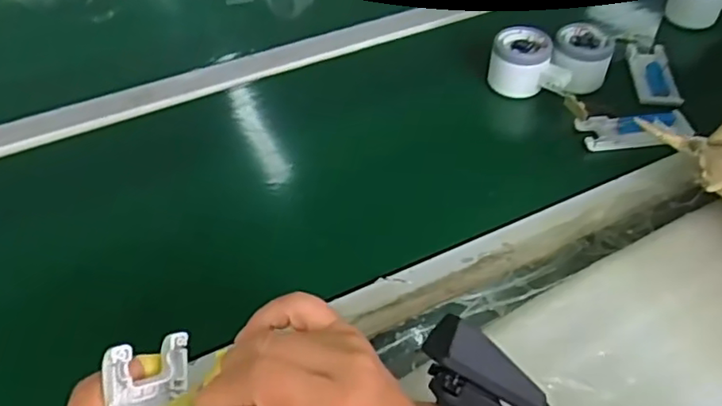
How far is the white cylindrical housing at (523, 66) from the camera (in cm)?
64.9
